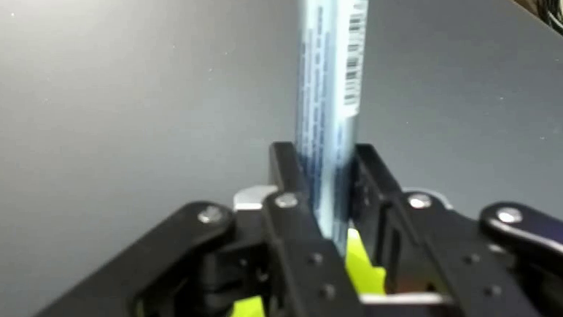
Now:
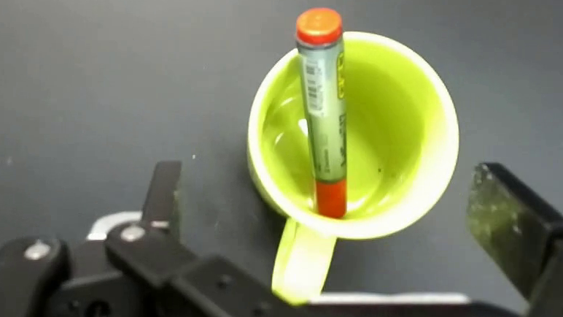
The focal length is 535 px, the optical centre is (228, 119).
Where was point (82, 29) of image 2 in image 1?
[21, 236]
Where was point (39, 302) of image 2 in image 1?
on the gripper
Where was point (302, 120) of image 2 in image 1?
hidden
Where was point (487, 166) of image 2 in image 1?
on the gripper
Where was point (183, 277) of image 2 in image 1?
on the gripper
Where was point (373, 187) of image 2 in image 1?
out of view
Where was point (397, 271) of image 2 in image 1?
out of view
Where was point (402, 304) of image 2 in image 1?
on the gripper
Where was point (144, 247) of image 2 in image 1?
on the gripper
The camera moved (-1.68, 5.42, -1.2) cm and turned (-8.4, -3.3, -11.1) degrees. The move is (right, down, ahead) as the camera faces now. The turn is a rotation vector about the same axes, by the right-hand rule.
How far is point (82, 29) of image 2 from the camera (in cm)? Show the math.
Same point in image 1: (21, 236)
Lens distortion: small
Corrected for the turn = (21, 236) rotated by (8.4, 3.3, 11.1) degrees = (48, 117)
Shift in y = 117 − 29 = 88 px
Pixels from centre = 117 − 119 = -2 px
Depth = (focal length × move down − pixels from centre × move ahead) / shift = (535 × 5.42 − (-2) × (-1.2)) / 88 = (2899.7 − 2.4) / 88 = 2897.3 / 88 = 32.9 cm
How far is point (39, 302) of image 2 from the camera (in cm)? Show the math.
Same point in image 1: it moves with the camera, so can't triangulate
Depth ≈ 9.4 cm
